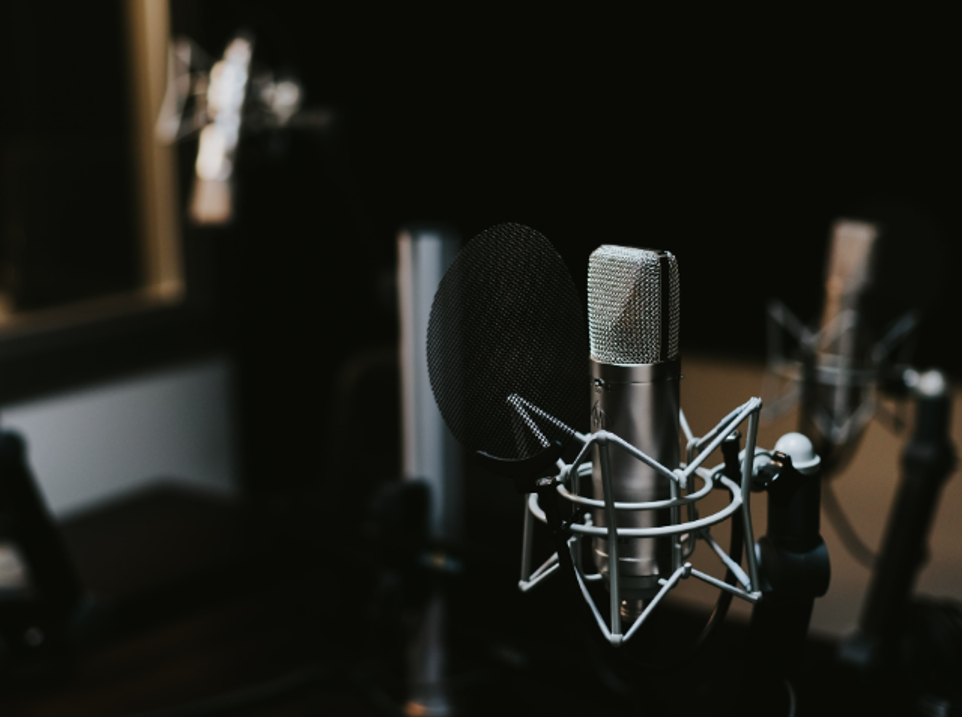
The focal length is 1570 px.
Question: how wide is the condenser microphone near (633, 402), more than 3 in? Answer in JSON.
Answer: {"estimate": false}

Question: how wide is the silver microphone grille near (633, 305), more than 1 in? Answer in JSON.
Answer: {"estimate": true}

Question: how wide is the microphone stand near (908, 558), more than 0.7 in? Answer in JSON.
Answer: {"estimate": true}

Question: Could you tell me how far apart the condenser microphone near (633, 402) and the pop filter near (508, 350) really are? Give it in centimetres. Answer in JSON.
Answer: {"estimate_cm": 7.1}

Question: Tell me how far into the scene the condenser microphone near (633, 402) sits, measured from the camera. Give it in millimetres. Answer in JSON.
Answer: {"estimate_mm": 831}

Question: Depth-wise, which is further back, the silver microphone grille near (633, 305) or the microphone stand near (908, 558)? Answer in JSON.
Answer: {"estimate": "microphone stand"}

